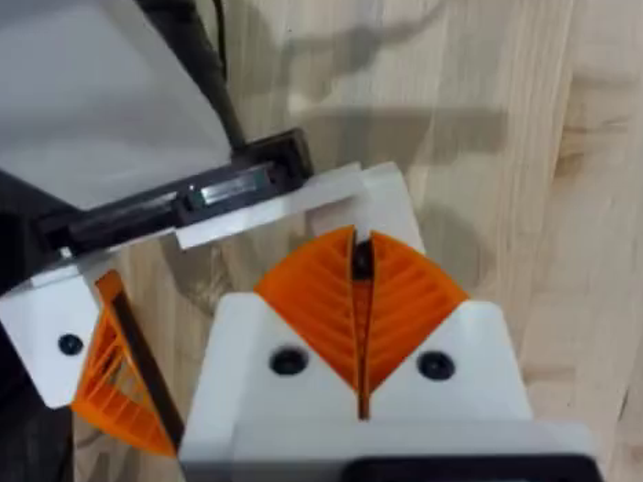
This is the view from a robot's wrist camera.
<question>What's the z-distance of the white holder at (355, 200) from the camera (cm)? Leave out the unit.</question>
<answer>19.0</answer>
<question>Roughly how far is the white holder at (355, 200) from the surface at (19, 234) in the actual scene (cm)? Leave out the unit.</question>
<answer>137.7</answer>
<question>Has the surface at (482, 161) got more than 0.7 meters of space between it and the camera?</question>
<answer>no</answer>
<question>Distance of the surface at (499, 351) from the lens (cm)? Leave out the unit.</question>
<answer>13.9</answer>
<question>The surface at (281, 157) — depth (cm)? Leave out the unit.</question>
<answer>17.8</answer>
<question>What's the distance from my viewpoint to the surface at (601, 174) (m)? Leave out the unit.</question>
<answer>0.360</answer>
